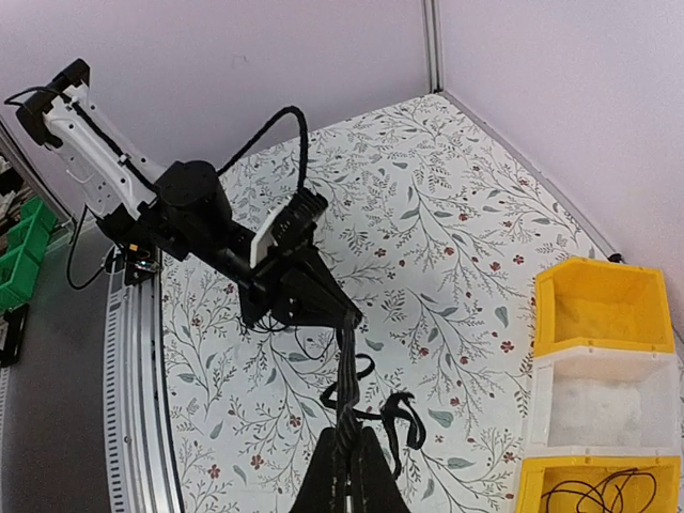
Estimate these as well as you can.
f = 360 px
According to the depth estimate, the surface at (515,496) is 31.5cm from the camera.
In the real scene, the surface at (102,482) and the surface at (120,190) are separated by 43.3cm, point to point.
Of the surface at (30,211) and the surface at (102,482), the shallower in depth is the surface at (102,482).
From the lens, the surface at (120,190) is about 35.4cm away.
